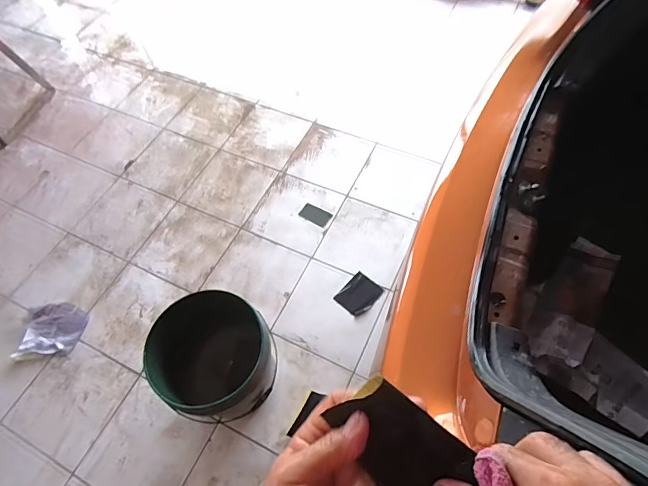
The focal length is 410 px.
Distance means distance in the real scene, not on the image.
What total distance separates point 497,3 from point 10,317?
8.443 feet

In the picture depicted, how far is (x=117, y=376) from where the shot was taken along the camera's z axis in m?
1.277

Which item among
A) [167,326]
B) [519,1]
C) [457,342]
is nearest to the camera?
[457,342]

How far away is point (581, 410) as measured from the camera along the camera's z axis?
0.683m

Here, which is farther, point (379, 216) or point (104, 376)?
point (379, 216)

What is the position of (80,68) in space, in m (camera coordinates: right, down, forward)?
(-1.245, -0.890, 2.075)

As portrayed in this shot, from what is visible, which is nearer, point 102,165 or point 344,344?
point 344,344

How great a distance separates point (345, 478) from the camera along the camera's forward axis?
30.6 centimetres

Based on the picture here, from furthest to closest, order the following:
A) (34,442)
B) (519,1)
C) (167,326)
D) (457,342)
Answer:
1. (519,1)
2. (34,442)
3. (167,326)
4. (457,342)

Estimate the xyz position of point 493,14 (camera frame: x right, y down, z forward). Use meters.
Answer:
(0.868, -1.166, 2.075)

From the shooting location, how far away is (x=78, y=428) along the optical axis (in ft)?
3.967

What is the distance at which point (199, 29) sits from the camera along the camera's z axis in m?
2.185

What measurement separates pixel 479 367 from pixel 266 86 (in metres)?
1.808

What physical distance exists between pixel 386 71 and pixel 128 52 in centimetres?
132.1

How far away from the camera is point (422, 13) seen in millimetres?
2189

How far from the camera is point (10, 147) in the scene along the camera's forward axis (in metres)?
1.845

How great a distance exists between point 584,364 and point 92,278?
58.54 inches

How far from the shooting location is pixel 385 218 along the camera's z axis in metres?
1.510

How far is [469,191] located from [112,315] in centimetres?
122.7

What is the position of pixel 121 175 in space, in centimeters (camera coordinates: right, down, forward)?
(-84.5, -28.0, 169.7)

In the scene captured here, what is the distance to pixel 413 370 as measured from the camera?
597 millimetres

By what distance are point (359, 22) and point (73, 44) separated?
63.82 inches

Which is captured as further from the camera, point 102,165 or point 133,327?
point 102,165
